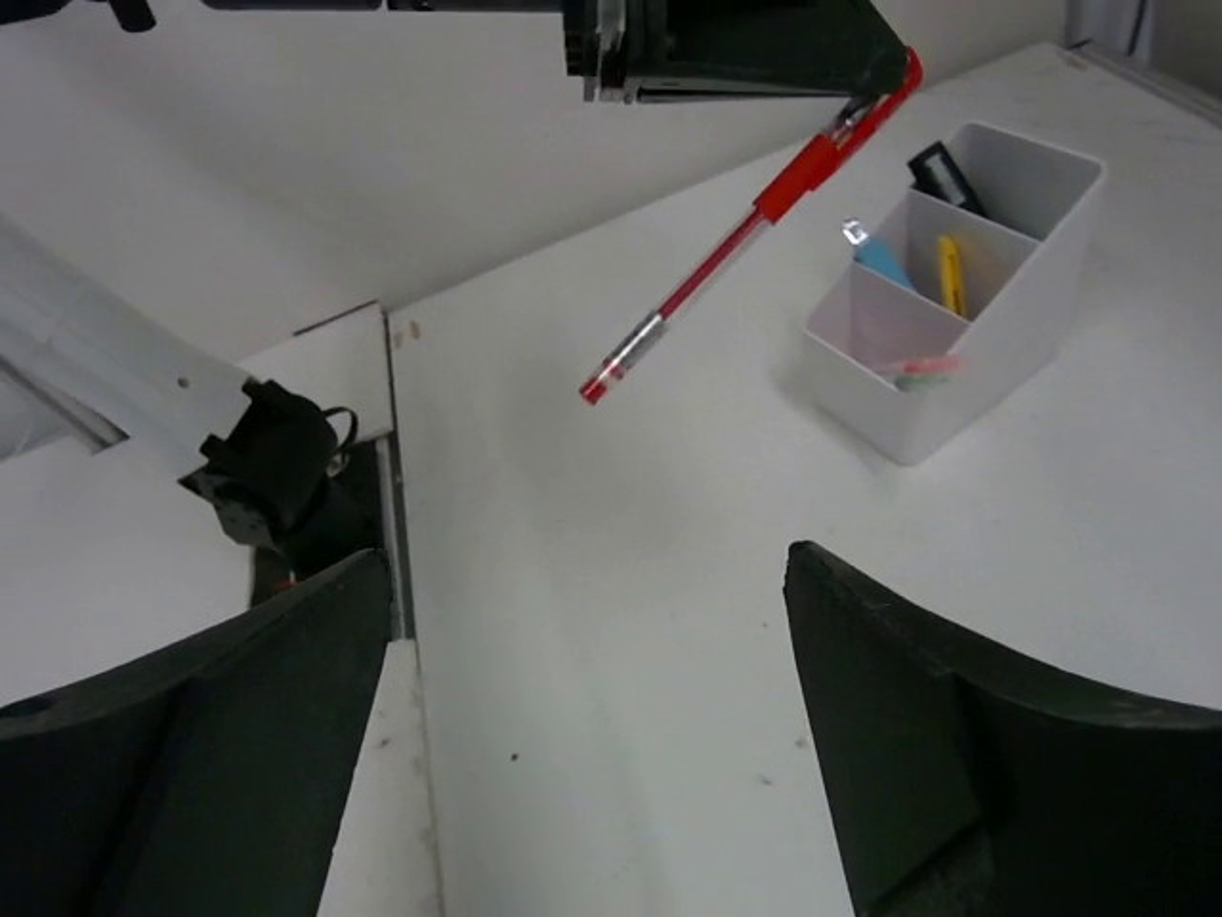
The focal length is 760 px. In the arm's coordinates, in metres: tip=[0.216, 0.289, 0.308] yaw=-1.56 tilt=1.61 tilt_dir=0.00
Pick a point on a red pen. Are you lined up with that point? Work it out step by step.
Red pen: at (860, 123)
Spot straight below the gripper: (759, 896)
Gap right in the picture ~ 0.086 m
Gap up in the picture ~ 0.153 m
Picture right, in the arm's axes = (cos(yaw), sin(yaw)) = (cos(-1.56), sin(-1.56)) = (0.011, -1.000)
Picture up, in the arm's axes = (-sin(yaw), cos(yaw)) = (1.000, 0.011)
Move = gap right * picture right + gap up * picture up = 0.086 * (0.011, -1.000) + 0.153 * (1.000, 0.011) = (0.154, -0.084) m
Target = tip + move = (0.216, 0.289) + (0.154, -0.084) = (0.370, 0.205) m
Distance to move = sqrt(0.154**2 + (-0.084)**2) = 0.175 m
Lined up (within 0.02 m)? 0.175 >= 0.02, so no
